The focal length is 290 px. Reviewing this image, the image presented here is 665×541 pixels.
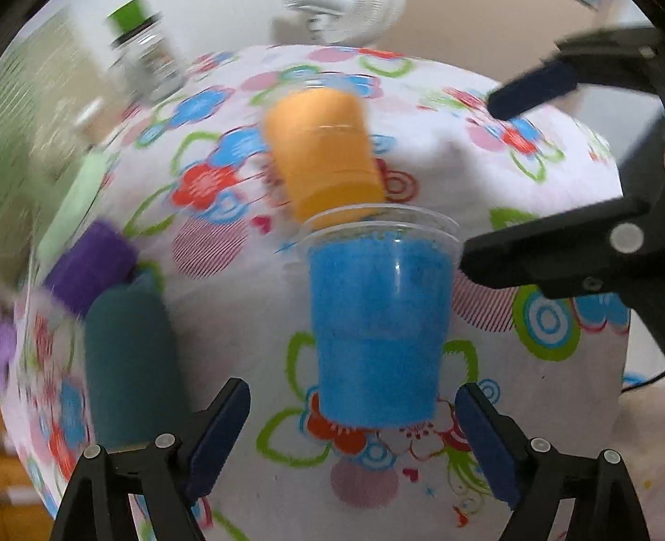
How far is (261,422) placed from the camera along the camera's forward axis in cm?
14.1

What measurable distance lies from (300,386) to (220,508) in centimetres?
9.9

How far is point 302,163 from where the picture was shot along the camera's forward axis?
14.6cm

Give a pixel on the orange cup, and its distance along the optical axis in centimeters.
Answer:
(325, 157), 14.2 centimeters

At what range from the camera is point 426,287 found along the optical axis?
0.328 feet

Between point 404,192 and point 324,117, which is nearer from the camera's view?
point 324,117

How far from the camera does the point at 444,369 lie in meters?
0.141

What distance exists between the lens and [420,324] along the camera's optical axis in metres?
0.099

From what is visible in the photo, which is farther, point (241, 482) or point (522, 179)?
point (522, 179)

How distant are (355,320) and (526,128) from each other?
10.56 inches

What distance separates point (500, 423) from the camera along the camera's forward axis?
2.84 inches

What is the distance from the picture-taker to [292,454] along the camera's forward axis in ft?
0.434

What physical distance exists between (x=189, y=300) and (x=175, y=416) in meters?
0.082

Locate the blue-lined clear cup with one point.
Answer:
(377,323)

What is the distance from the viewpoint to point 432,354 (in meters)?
0.102

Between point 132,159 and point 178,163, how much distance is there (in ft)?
0.324

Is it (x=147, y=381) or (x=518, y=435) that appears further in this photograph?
(x=147, y=381)

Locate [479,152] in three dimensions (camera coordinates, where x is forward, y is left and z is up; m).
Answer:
(0.200, -0.117, 0.100)

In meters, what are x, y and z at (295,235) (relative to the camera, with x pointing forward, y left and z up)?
(0.186, 0.024, 0.023)
